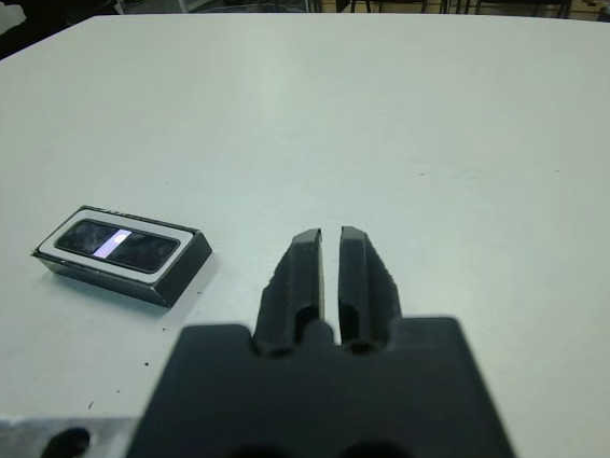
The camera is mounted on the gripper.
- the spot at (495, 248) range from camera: 20 cm.
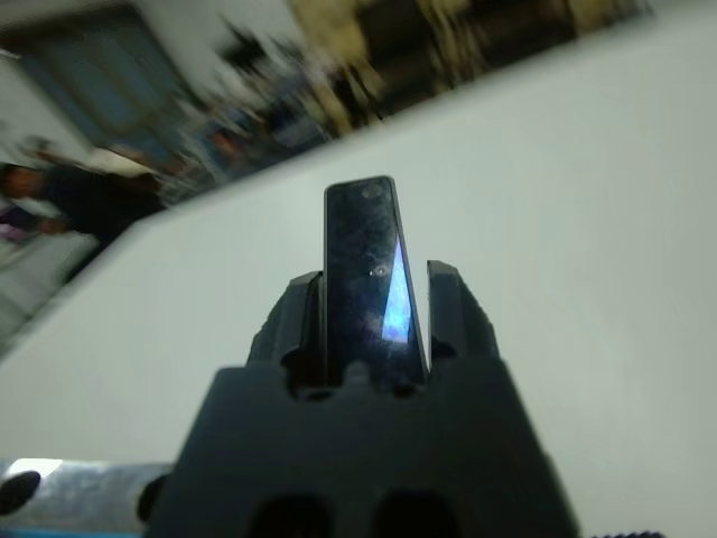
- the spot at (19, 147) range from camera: 331 cm.
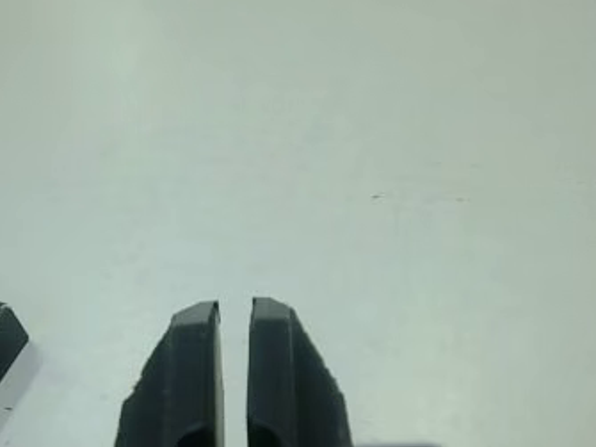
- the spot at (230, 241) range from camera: 25 cm.
